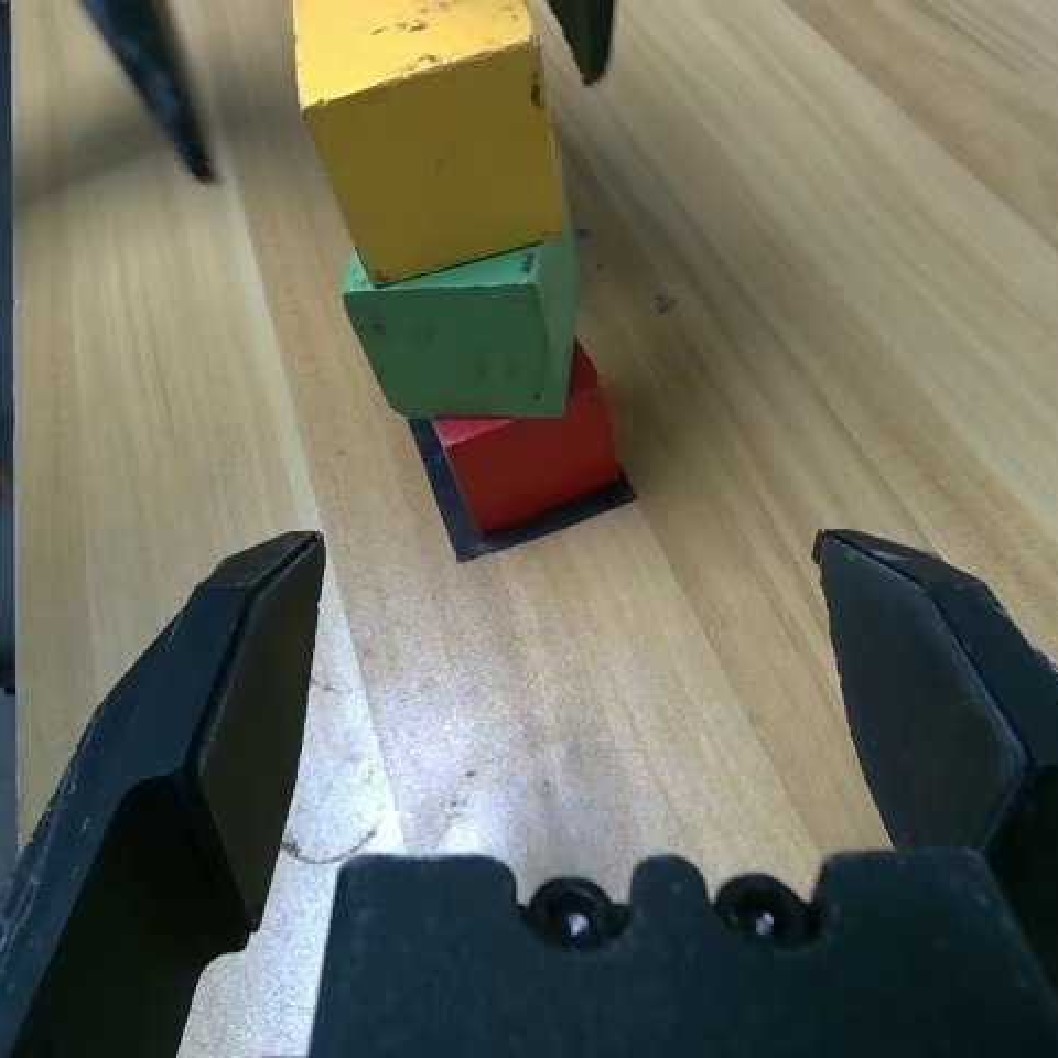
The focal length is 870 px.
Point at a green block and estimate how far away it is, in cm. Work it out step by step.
Location: (470, 340)
Endpoints: (364, 347), (576, 318)
Apparent span = √((576 - 364)² + (347 - 318)²) = 214 px
Physical span ≈ 4.7 cm
Distance from the camera = focal length · physical span / apparent span = 870 · 4.7 / 214 = 19.1 cm
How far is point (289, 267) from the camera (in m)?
0.295
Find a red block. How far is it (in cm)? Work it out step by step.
Location: (519, 468)
Endpoints: (455, 477), (607, 407)
Apparent span = √((607 - 455)² + (477 - 407)²) = 167 px
Physical span ≈ 4.0 cm
Distance from the camera = focal length · physical span / apparent span = 870 · 4.0 / 167 = 20.8 cm
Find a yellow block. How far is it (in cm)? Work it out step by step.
Location: (426, 111)
Endpoints: (316, 145), (545, 108)
Apparent span = √((545 - 316)² + (145 - 108)²) = 232 px
Physical span ≈ 3.9 cm
Distance from the camera = focal length · physical span / apparent span = 870 · 3.9 / 232 = 14.6 cm
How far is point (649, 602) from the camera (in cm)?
20.6
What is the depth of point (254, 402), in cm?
26.4
